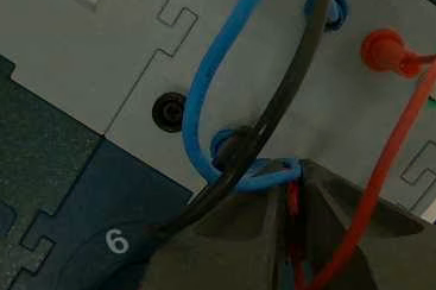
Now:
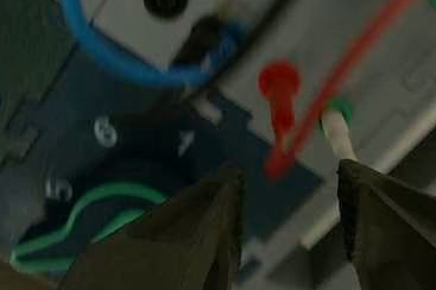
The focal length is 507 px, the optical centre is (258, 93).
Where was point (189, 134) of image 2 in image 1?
hidden
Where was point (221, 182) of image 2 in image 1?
on the gripper
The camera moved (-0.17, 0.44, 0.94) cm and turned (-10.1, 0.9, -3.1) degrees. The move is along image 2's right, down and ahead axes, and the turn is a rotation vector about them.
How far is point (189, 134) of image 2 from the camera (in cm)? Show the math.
Match in image 1: hidden, so can't triangulate
Estimated depth ≈ 18.0 cm
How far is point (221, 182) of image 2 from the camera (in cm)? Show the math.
Match in image 1: it moves with the camera, so can't triangulate
Estimated depth ≈ 11.8 cm
